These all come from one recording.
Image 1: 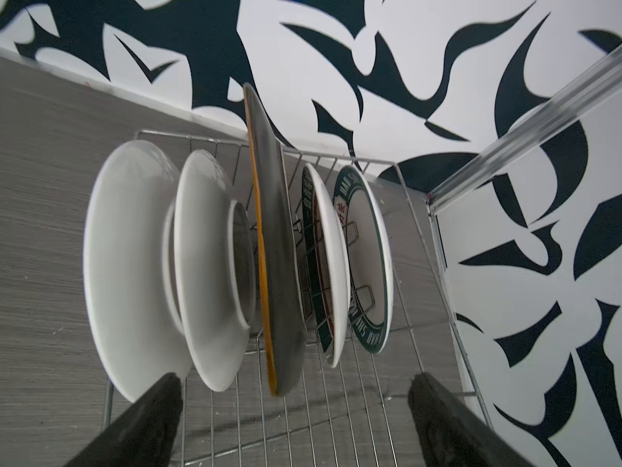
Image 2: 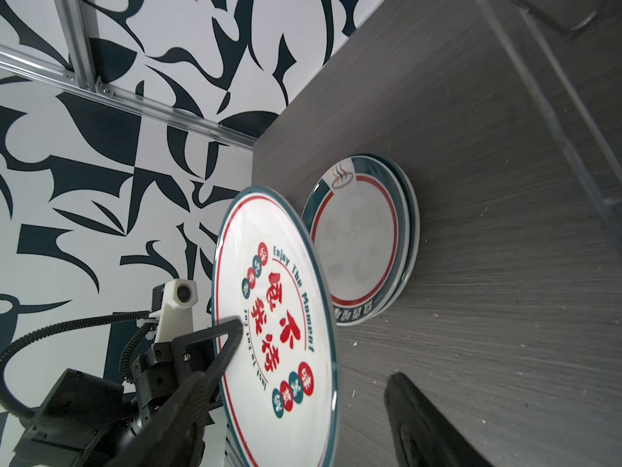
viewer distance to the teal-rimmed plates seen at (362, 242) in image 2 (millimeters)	344
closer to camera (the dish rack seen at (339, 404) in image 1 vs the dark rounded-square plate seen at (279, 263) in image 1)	dark rounded-square plate
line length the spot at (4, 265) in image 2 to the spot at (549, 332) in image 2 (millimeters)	815
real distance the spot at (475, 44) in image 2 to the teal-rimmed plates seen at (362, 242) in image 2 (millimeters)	222
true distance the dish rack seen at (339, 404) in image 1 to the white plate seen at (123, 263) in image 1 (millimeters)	296
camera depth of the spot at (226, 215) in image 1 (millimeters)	199
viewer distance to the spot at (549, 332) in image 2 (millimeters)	196
